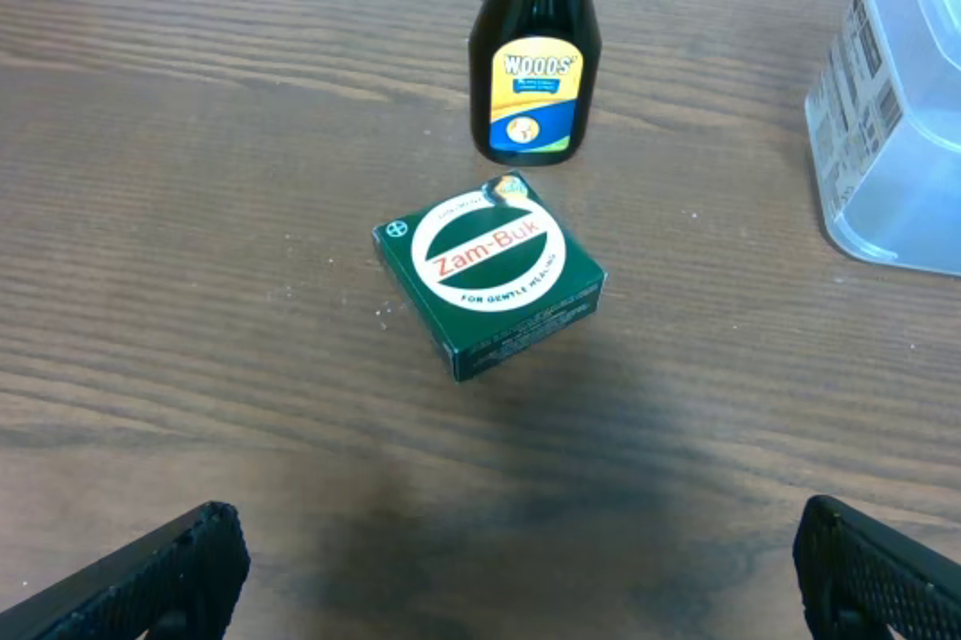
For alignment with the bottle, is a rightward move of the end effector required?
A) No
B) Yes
B) Yes
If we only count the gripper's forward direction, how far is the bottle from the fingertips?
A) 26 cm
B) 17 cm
B) 17 cm
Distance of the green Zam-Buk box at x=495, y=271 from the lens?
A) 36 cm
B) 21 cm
B) 21 cm
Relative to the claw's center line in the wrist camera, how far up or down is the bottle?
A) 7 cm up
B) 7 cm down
A) 7 cm up
